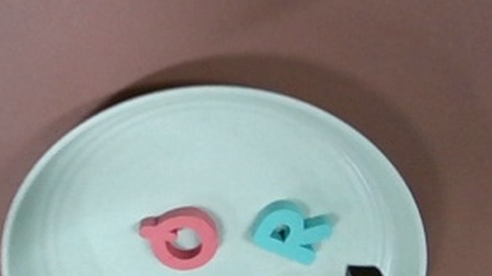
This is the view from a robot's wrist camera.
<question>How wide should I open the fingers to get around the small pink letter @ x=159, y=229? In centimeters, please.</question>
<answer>3.3 cm.</answer>
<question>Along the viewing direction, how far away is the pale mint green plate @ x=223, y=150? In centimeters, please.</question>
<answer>30.9 cm.</answer>
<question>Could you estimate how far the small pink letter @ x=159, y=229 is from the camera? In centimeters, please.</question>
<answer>31.7 cm.</answer>
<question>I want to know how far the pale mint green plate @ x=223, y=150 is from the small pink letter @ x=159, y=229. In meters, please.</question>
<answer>0.050 m.</answer>
